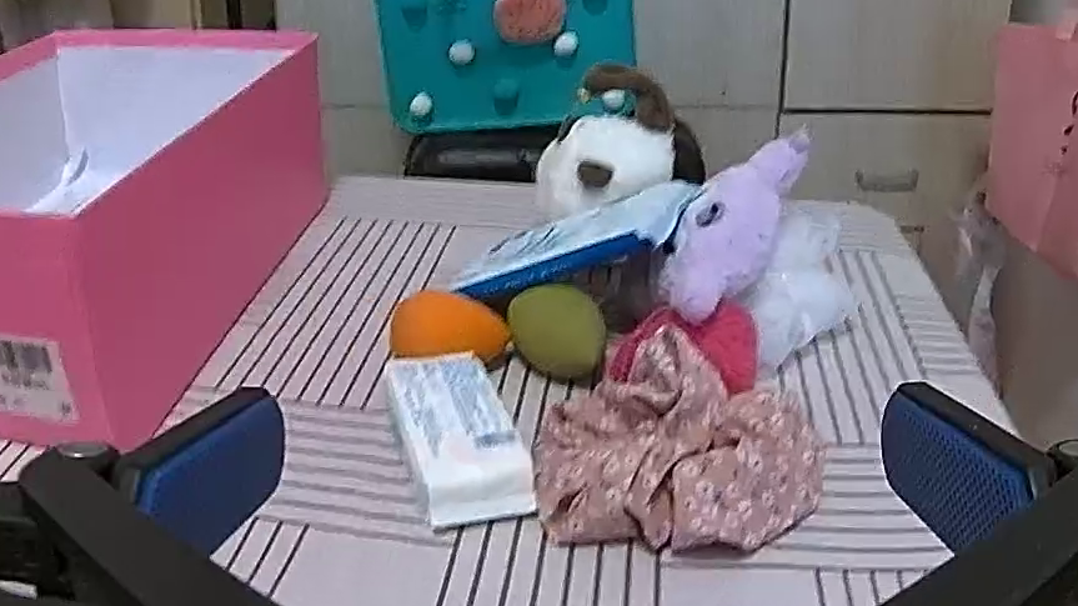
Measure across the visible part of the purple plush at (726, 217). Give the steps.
True size ≈ 4.2 cm
Opposite edges: (694, 201), (777, 243)
Size in the image = √((777 - 694)² + (243 - 201)²) = 93 px
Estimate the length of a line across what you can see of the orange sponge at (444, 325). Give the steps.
True size ≈ 5.2 cm
Opposite edges: (390, 323), (508, 328)
Size in the image = √((508 - 390)² + (328 - 323)²) = 118 px
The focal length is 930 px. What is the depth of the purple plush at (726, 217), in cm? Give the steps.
Depth = focal length · true size / size in the image = 930 · 4.2 / 93 = 42.0 cm
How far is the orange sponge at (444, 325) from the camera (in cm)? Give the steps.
Depth = focal length · true size / size in the image = 930 · 5.2 / 118 = 41.0 cm
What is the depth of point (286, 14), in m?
1.221
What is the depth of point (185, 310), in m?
0.387
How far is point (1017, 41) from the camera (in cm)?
105.9
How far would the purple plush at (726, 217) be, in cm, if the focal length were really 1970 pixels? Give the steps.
Depth = focal length · true size / size in the image = 1970 · 4.2 / 93 = 89.0 cm
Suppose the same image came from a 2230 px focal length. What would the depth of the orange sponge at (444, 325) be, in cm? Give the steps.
Depth = focal length · true size / size in the image = 2230 · 5.2 / 118 = 98.3 cm
